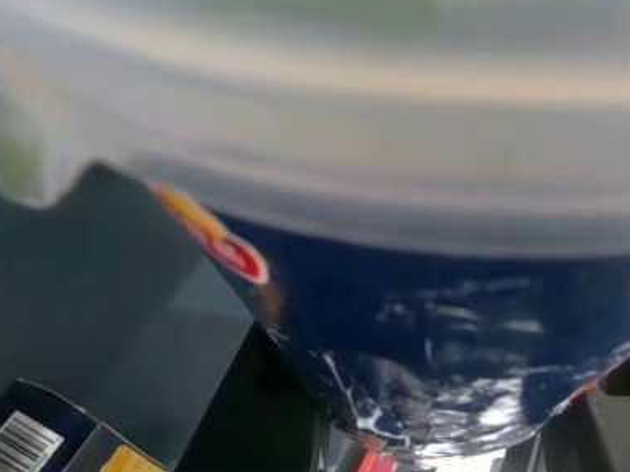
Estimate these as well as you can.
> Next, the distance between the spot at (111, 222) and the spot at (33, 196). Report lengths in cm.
That's roughly 4.9 centimeters.
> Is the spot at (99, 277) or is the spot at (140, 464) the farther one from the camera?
The spot at (99, 277), I'd say.
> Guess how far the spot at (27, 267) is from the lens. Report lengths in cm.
About 33.1 centimeters from the camera.
